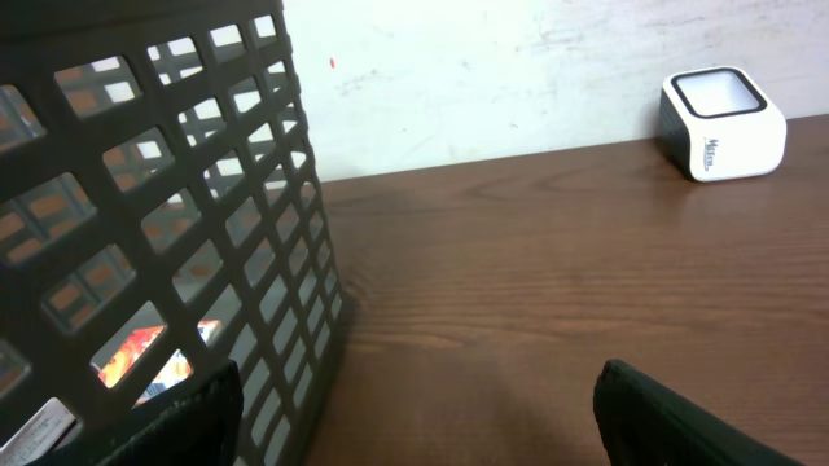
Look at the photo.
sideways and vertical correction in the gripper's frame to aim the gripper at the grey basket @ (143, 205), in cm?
It's 8.9 cm left and 2.1 cm up in the gripper's frame.
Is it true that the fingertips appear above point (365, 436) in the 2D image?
Yes.
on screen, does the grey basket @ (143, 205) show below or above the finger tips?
In the picture, the grey basket @ (143, 205) is above the finger tips.
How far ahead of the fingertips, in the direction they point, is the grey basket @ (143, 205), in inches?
2.2 in from the fingertips.
